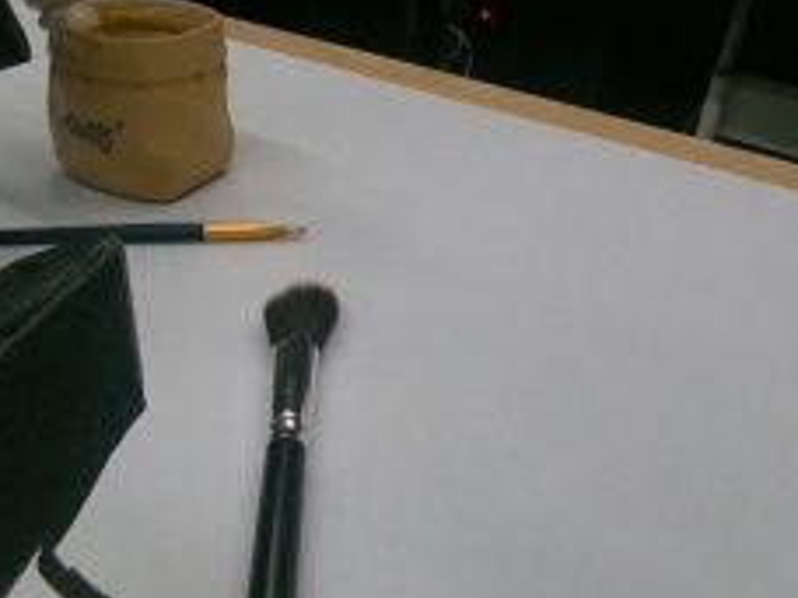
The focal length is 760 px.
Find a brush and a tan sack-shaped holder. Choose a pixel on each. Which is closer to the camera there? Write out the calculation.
Brush: at (302, 312), depth ~ 26.4 cm
Tan sack-shaped holder: at (134, 103), depth ~ 32.5 cm
Depths: 26.4 < 32.5
Closer: brush
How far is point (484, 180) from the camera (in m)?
0.401
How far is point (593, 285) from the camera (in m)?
0.321
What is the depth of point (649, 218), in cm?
37.7
